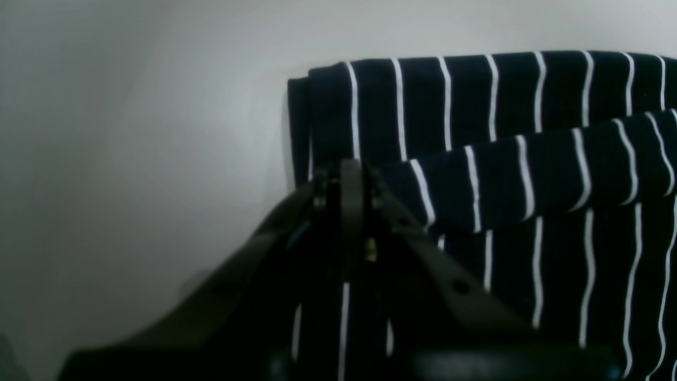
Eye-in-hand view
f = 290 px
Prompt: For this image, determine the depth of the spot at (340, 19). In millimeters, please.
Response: Somewhere near 175 mm.

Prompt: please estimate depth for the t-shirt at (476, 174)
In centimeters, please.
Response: The t-shirt at (476, 174) sits about 16.8 cm away.

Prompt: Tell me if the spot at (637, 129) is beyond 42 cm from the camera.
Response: nope

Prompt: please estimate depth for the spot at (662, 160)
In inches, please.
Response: Looks like 6.7 in.

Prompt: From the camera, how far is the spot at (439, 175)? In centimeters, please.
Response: Roughly 16.3 cm from the viewpoint.

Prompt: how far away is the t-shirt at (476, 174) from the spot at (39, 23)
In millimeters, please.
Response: Roughly 275 mm.

